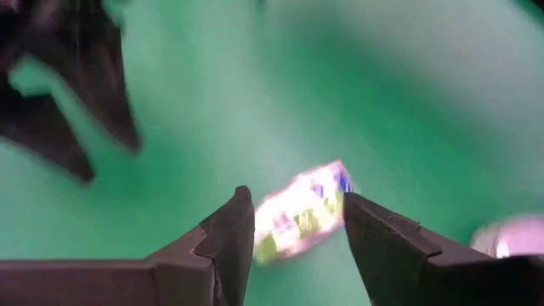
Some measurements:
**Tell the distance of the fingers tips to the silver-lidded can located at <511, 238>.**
Roughly 0.200 m

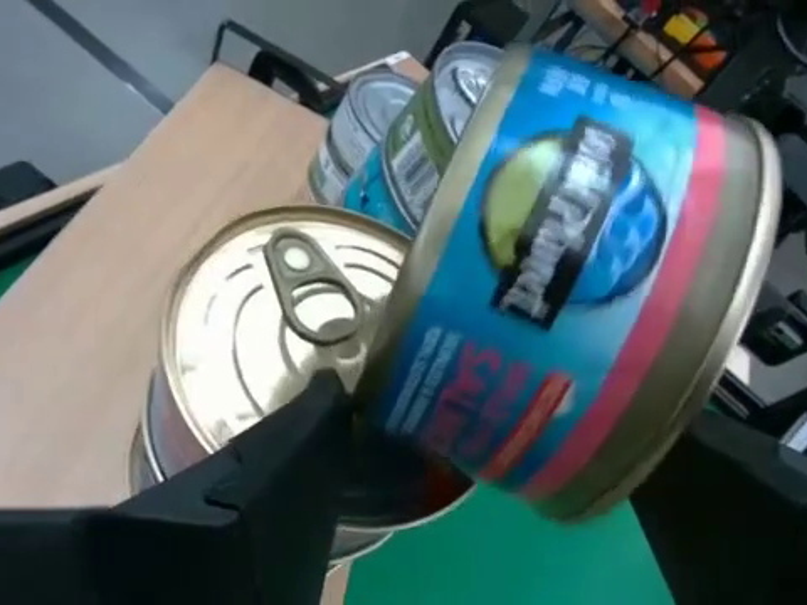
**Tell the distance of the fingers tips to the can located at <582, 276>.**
Roughly 0.041 m

